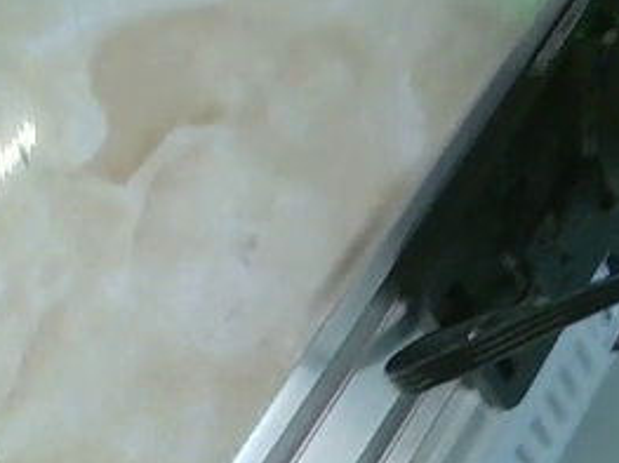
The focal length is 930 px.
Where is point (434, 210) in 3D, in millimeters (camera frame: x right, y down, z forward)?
(34, -5, 250)

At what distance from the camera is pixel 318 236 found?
22.5cm

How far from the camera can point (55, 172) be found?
176mm

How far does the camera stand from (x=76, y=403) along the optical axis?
7.28 inches

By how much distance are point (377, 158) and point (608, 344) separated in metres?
0.14

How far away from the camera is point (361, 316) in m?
0.24

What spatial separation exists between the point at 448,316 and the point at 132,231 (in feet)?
0.32

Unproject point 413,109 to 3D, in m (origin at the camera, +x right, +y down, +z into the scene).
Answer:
(0.027, -0.031, 0.240)

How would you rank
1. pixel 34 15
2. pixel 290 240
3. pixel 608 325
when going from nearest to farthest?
pixel 34 15 → pixel 290 240 → pixel 608 325

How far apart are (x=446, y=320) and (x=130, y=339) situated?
0.09 meters

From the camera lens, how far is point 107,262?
0.19 metres

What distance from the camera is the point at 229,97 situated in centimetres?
20.1

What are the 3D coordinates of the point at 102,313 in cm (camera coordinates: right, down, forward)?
(-4.1, 1.7, 18.7)

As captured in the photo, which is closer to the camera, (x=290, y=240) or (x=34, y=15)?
(x=34, y=15)

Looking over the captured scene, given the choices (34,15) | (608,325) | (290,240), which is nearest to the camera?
(34,15)

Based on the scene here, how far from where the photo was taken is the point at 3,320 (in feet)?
0.57

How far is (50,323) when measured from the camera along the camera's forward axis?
17.9cm

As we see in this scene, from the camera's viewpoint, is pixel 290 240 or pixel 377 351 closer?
pixel 290 240

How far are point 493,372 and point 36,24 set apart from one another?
6.27 inches

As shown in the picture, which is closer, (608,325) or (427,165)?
(427,165)

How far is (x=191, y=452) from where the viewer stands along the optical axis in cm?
20.7

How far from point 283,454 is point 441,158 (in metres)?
0.09

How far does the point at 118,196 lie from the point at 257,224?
0.120 ft
